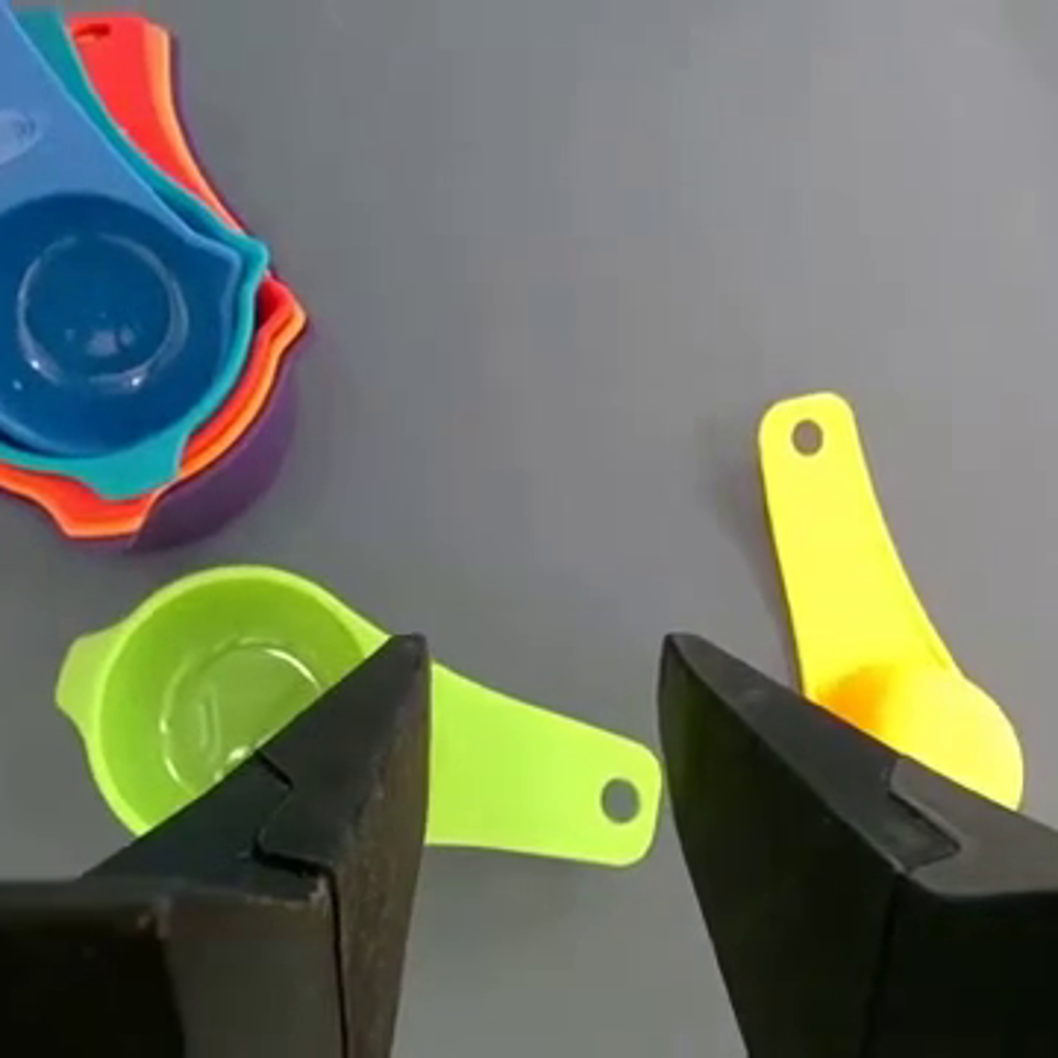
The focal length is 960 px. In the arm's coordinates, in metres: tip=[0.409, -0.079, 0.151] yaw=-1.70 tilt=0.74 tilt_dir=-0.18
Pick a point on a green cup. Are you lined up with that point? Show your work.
Green cup: at (204, 695)
Where the gripper would land if it went straight down: (496, 792)
Gap right in the picture ~ -0.071 m
Gap up in the picture ~ 0.025 m
Picture right, in the arm's axes = (cos(yaw), sin(yaw)) = (cos(-1.70), sin(-1.70)) = (-0.129, -0.992)
Picture up, in the arm's axes = (-sin(yaw), cos(yaw)) = (0.992, -0.129)
Move = gap right * picture right + gap up * picture up = -0.071 * (-0.129, -0.992) + 0.025 * (0.992, -0.129) = (0.034, 0.067) m
New position = tip + move = (0.409, -0.079) + (0.034, 0.067) = (0.443, -0.012) m
Distance to move = sqrt(0.034**2 + 0.067**2) = 0.075 m
Lined up (within 0.02 m)? 0.075 >= 0.02, so no
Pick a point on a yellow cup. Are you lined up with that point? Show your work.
Yellow cup: at (880, 633)
Where the gripper would land if it went straight down: (496, 792)
Gap right in the picture ~ 0.107 m
Gap up in the picture ~ 0.046 m
Picture right, in the arm's axes = (cos(yaw), sin(yaw)) = (cos(-1.70), sin(-1.70)) = (-0.129, -0.992)
Picture up, in the arm's axes = (-sin(yaw), cos(yaw)) = (0.992, -0.129)
Move = gap right * picture right + gap up * picture up = 0.107 * (-0.129, -0.992) + 0.046 * (0.992, -0.129) = (0.032, -0.112) m
New position = tip + move = (0.409, -0.079) + (0.032, -0.112) = (0.441, -0.191) m
Distance to move = sqrt(0.032**2 + (-0.112)**2) = 0.116 m
Lined up (within 0.02 m)? 0.116 >= 0.02, so no
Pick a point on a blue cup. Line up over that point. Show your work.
Blue cup: at (77, 292)
Where the gripper would land if it went straight down: (496, 792)
Gap right in the picture ~ -0.093 m
Gap up in the picture ~ 0.099 m
Picture right, in the arm's axes = (cos(yaw), sin(yaw)) = (cos(-1.70), sin(-1.70)) = (-0.129, -0.992)
Picture up, in the arm's axes = (-sin(yaw), cos(yaw)) = (0.992, -0.129)
Move = gap right * picture right + gap up * picture up = -0.093 * (-0.129, -0.992) + 0.099 * (0.992, -0.129) = (0.110, 0.079) m
New position = tip + move = (0.409, -0.079) + (0.110, 0.079) = (0.519, 0.000) m
Distance to move = sqrt(0.110**2 + 0.079**2) = 0.135 m
Lined up before moving (within 0.02 m)? 0.135 >= 0.02, so no
